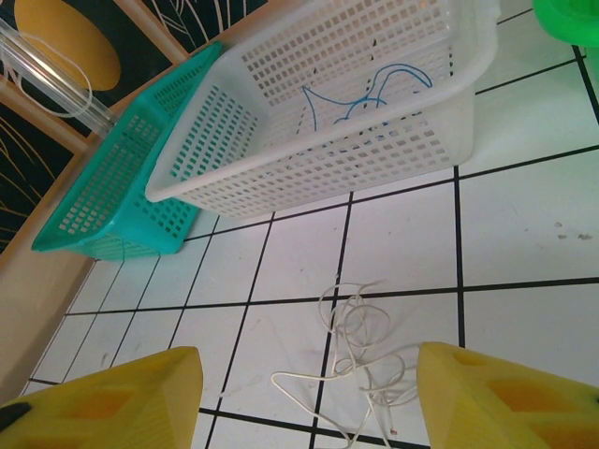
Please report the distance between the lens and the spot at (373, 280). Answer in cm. 29.7 cm
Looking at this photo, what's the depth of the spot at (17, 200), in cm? 63.3 cm
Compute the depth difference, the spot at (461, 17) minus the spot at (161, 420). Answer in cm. 27.5 cm
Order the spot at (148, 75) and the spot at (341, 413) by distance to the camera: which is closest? the spot at (341, 413)
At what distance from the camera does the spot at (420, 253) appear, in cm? 28.7 cm
